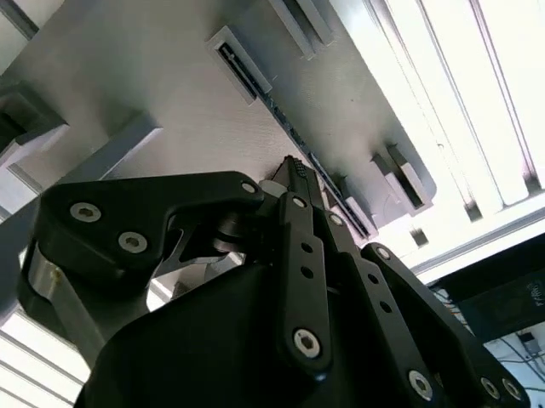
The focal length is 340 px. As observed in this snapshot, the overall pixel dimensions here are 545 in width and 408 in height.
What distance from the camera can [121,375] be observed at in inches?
2.06

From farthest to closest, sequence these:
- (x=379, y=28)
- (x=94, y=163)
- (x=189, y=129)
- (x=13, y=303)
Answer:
(x=189, y=129)
(x=379, y=28)
(x=94, y=163)
(x=13, y=303)

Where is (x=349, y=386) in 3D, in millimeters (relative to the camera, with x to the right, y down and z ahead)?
(16, 38, 69)

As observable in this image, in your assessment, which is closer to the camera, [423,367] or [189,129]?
[423,367]

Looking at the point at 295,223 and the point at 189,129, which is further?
the point at 189,129

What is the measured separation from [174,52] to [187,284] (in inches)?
6.61

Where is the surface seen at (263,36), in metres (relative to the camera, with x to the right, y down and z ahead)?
(-0.004, -0.086, 0.174)

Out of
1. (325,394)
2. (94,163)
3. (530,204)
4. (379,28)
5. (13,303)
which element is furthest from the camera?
(530,204)

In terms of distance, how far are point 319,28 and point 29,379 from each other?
0.422 meters

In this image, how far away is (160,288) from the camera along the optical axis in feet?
0.905

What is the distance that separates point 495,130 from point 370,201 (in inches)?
3.36

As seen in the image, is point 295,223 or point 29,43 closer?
point 295,223

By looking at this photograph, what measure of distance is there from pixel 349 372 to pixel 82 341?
5.8 centimetres

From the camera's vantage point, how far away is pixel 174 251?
100mm

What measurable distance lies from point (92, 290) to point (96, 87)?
15.5 cm

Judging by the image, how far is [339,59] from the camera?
0.589 feet

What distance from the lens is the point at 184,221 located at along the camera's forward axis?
9.8cm

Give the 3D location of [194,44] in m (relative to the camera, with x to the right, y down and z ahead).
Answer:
(-0.041, -0.083, 0.177)

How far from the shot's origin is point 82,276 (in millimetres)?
74

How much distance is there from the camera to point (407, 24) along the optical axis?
0.573 feet

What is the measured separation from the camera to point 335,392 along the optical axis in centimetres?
6.6

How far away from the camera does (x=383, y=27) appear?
0.577 ft

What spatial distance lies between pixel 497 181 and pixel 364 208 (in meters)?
0.093
